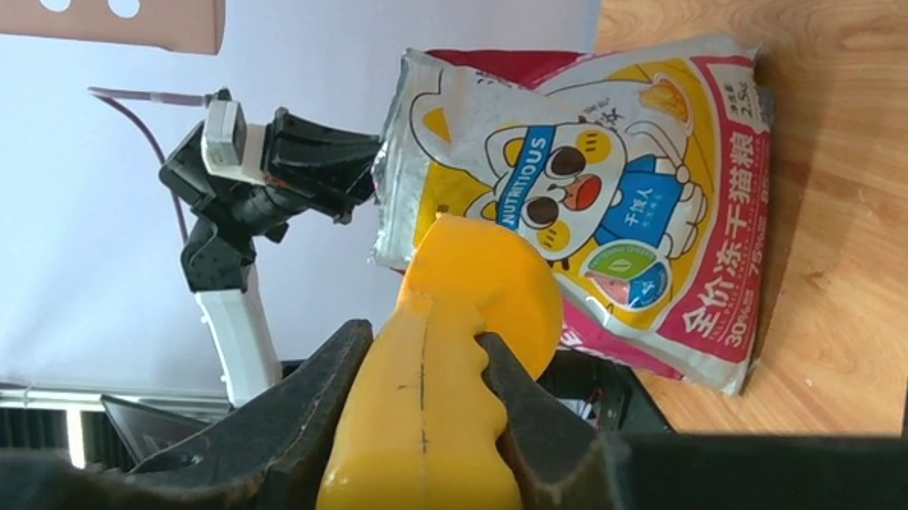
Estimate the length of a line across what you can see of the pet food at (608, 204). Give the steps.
True size ≈ 27.7 cm
Endpoints: (377, 185), (765, 217)
Size in pixels = sqrt((765 - 377)^2 + (217 - 185)^2) = 389 px
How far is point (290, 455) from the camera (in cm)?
7.7
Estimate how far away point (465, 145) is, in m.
0.404
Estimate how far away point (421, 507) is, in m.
0.071
